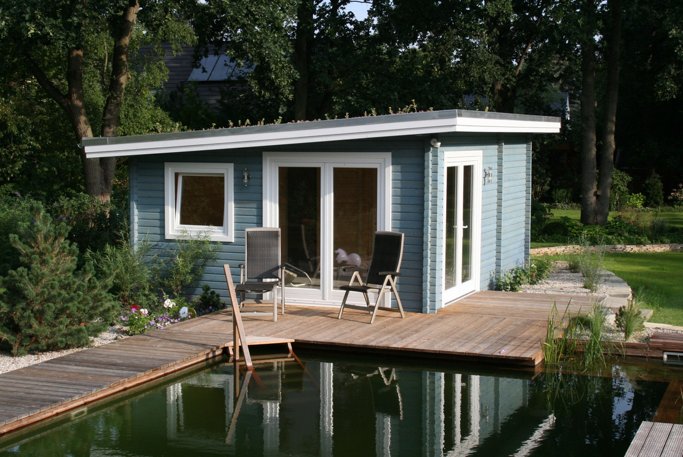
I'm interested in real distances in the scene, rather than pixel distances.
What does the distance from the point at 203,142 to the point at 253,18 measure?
26.5 ft

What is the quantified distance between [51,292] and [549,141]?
17.0 meters

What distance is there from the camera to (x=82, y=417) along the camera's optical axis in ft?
18.8

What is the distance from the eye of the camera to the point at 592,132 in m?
19.1

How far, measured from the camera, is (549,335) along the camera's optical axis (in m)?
6.97

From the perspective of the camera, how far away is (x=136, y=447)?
518 centimetres

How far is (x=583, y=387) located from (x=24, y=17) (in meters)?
12.1

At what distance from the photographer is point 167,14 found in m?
16.5

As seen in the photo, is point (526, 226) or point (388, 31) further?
point (388, 31)

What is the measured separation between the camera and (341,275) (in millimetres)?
8883

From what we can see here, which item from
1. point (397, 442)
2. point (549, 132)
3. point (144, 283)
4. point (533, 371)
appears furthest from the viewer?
point (549, 132)

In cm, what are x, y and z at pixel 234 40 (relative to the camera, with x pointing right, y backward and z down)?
(-240, -1600, -422)

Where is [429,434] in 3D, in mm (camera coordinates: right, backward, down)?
(674, -5430, 1572)

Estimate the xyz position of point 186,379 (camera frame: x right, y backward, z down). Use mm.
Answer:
(-1468, -6746, 1433)

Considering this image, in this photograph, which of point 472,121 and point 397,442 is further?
point 472,121

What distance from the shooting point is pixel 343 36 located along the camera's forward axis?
64.9 ft

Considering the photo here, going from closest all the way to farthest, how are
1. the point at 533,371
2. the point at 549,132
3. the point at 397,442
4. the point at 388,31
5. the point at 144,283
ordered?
1. the point at 397,442
2. the point at 533,371
3. the point at 144,283
4. the point at 549,132
5. the point at 388,31

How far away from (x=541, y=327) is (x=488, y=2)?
457 inches

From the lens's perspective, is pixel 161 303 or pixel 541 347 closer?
pixel 541 347

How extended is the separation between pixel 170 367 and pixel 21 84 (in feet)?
48.0

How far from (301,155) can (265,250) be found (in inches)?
49.8

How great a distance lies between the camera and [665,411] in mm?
5734

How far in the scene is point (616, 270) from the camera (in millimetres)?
12781
